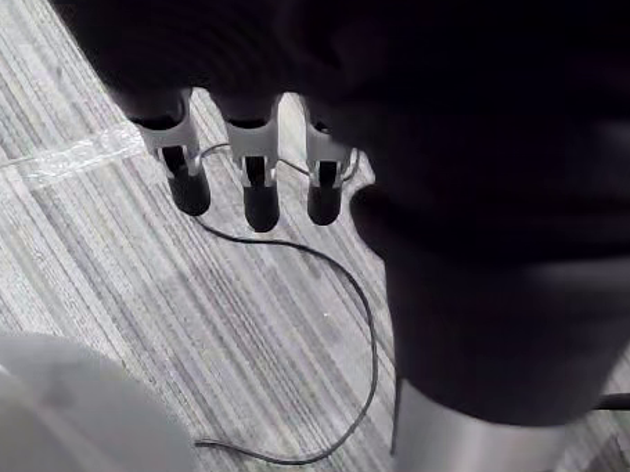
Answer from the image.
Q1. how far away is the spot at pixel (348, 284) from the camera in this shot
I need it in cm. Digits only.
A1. 71.0

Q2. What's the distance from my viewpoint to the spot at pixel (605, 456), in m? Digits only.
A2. 0.757

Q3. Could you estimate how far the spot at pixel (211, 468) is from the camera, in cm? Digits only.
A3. 53.1

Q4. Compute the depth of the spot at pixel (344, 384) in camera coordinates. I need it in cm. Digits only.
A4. 64.5

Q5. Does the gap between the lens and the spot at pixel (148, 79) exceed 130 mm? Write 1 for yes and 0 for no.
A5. 0

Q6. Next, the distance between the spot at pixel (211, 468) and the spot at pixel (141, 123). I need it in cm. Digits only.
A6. 53.9

